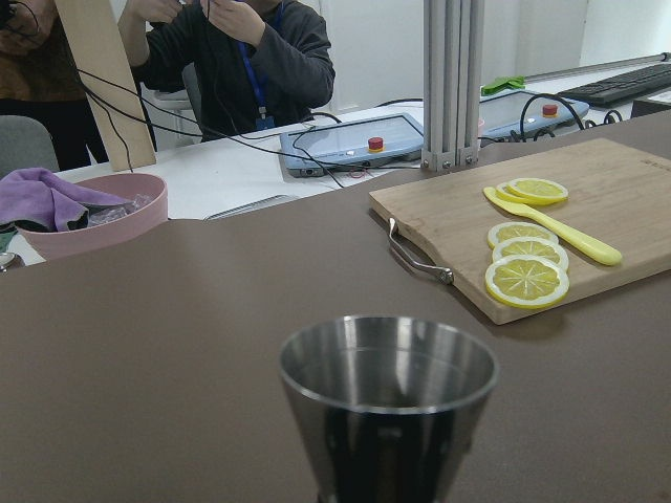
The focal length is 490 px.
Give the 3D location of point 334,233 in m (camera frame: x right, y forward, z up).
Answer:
(-0.001, 0.506, 0.022)

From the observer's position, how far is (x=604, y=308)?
36.3 cm

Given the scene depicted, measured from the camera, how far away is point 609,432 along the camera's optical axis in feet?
0.896

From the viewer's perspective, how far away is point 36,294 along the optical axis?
0.457m

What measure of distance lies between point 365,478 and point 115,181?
2.344 feet

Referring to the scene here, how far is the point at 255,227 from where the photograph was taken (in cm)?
53.2

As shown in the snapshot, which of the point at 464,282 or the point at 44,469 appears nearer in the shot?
the point at 44,469

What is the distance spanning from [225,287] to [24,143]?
3.041 ft

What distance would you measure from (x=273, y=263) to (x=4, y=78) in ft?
4.071

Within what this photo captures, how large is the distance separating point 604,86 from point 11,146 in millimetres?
1395

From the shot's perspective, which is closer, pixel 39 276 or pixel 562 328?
pixel 562 328

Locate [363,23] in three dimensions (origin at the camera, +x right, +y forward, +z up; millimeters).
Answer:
(136, 2432, 1152)

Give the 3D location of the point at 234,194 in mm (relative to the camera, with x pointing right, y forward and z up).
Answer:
(-186, 891, 109)

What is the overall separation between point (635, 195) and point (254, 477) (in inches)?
17.29

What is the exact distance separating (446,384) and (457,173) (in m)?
0.408

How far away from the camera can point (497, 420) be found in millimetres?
287

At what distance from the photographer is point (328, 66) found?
48.73 inches

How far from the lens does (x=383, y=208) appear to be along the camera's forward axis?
510 mm

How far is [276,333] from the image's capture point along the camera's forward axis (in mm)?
375

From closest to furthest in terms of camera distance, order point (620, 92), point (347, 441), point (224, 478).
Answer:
point (347, 441) → point (224, 478) → point (620, 92)

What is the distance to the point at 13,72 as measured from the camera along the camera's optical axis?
1.274m

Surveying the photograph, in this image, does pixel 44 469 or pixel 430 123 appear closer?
pixel 44 469

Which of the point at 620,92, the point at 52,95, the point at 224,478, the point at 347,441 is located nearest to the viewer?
the point at 347,441
